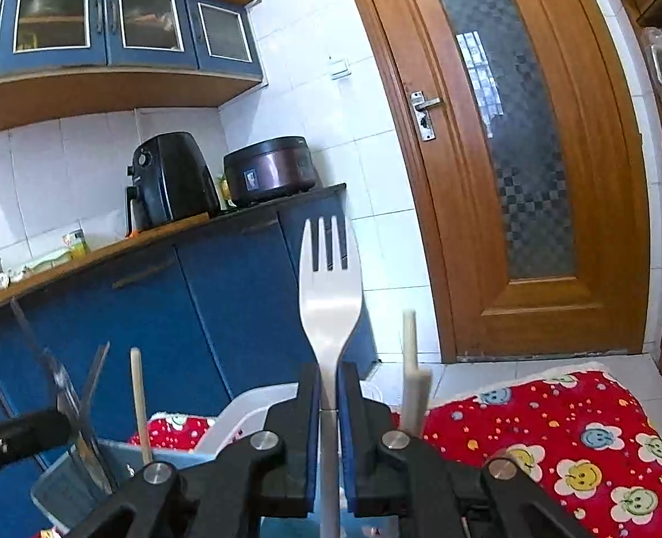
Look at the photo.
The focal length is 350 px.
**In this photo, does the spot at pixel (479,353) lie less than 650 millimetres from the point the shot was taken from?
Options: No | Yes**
No

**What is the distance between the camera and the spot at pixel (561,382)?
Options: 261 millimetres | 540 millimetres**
261 millimetres

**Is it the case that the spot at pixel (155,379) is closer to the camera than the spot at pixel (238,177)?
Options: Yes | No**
Yes

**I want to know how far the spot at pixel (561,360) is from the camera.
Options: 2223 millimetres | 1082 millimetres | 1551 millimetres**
1082 millimetres

